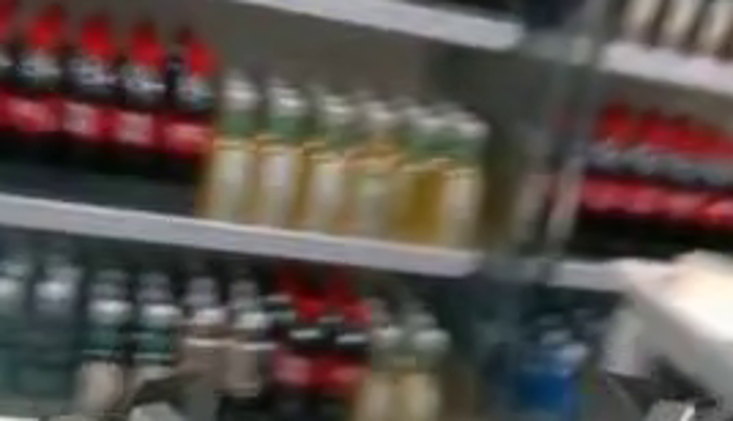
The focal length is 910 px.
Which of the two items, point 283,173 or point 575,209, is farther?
point 575,209

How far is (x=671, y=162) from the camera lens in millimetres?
1501

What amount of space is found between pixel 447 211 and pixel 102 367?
564 mm

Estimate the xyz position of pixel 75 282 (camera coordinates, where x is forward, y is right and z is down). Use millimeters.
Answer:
(1345, -436, 107)

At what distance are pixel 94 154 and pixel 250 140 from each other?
220mm

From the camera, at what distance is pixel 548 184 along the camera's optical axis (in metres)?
1.317

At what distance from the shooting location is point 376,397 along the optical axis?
1.439m

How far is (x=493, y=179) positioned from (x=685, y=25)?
0.411 meters

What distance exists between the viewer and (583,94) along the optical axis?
1278mm

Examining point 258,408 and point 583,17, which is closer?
point 583,17

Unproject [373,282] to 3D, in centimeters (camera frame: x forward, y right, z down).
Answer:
(158.8, 1.1, 12.5)

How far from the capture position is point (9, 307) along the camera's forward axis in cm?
125.2

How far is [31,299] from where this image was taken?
4.298 feet

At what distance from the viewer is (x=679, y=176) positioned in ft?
4.980

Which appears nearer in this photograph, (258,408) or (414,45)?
(258,408)

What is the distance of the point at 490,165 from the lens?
1.417 m

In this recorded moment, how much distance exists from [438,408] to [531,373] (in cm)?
17.2
